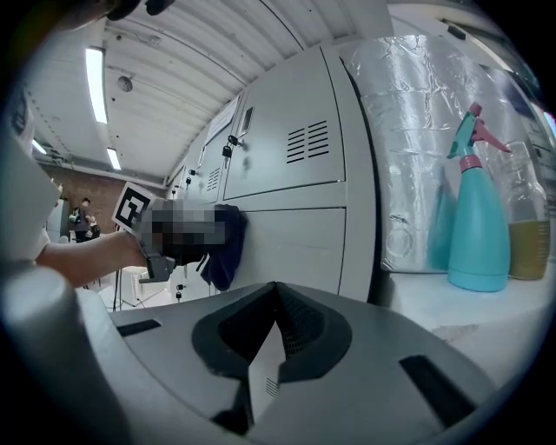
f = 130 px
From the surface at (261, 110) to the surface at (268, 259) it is 13.2 in.
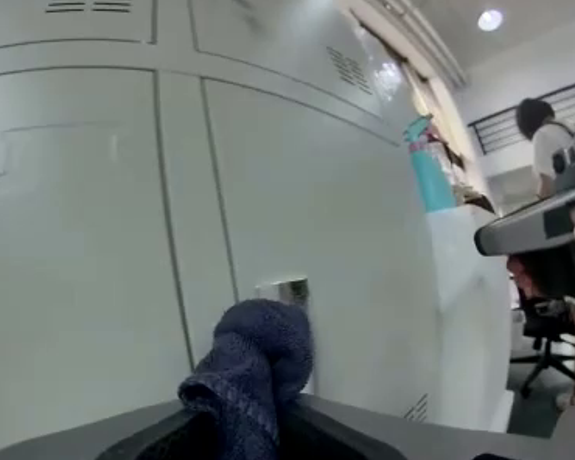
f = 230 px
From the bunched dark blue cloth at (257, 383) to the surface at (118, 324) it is 2.8 in.
